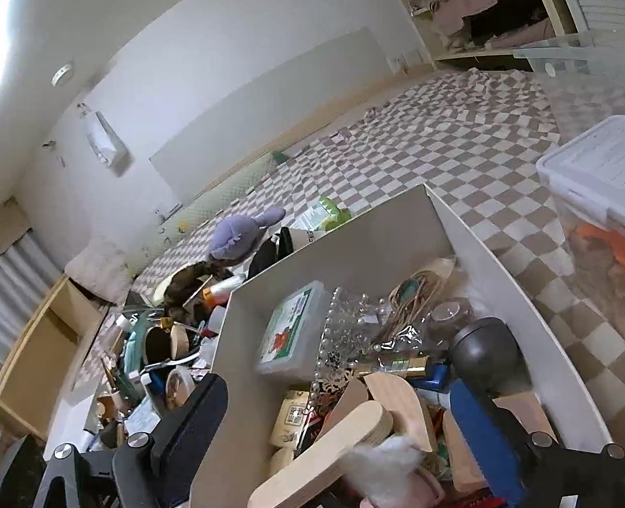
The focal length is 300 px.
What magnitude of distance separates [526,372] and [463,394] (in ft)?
0.49

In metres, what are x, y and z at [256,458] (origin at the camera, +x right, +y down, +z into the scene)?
(-0.058, 0.188, 0.231)

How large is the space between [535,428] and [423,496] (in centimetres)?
8.6

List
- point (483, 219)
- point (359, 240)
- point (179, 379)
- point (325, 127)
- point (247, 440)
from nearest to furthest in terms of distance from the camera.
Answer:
1. point (247, 440)
2. point (359, 240)
3. point (483, 219)
4. point (179, 379)
5. point (325, 127)

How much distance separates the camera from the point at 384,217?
1.015 feet

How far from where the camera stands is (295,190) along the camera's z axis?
87.8 cm

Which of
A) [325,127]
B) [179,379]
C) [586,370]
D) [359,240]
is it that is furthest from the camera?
[325,127]

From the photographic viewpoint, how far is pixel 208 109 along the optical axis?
1.17 m

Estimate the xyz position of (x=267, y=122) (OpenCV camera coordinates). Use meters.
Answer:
(-0.209, -0.592, 1.248)

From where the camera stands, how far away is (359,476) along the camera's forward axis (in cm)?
15.2

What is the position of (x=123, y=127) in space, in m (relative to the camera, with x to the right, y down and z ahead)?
(-0.882, -0.614, 1.111)

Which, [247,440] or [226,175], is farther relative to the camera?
[226,175]

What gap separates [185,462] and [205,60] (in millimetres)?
1417

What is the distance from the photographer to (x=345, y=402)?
22.2cm

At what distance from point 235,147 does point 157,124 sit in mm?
398

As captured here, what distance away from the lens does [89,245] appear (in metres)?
1.19

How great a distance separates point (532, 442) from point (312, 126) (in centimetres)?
138.3

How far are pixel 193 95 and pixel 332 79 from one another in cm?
61.5

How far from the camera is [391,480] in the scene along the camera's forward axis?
14.0 cm

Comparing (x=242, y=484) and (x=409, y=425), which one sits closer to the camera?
(x=409, y=425)

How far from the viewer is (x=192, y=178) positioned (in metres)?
1.30

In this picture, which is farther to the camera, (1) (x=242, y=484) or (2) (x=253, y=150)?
(2) (x=253, y=150)

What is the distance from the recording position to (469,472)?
0.404 feet
